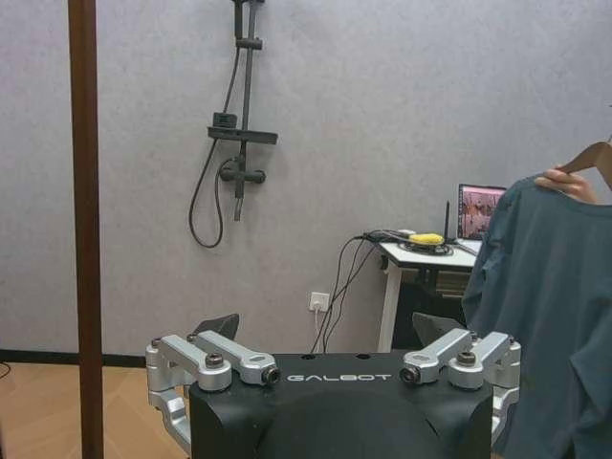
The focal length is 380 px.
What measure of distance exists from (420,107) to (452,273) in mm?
746

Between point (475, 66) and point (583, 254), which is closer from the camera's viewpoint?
point (583, 254)

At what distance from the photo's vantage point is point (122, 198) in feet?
5.32

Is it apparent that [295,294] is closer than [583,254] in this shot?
No

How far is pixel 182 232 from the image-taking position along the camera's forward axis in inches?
65.46

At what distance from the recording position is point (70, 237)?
65.02 inches

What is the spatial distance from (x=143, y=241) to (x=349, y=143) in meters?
1.00

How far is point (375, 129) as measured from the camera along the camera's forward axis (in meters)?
1.63

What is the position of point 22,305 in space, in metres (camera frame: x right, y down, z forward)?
(-1.295, 0.319, 1.703)

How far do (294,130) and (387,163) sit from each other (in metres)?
0.43

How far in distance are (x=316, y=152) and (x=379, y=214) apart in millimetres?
395

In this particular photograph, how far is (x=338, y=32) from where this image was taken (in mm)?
1546

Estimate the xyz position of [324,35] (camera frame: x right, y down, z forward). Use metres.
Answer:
(0.070, -0.820, 1.546)

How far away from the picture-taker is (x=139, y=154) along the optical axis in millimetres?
1592

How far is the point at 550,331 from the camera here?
764mm

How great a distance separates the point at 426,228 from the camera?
5.658 feet
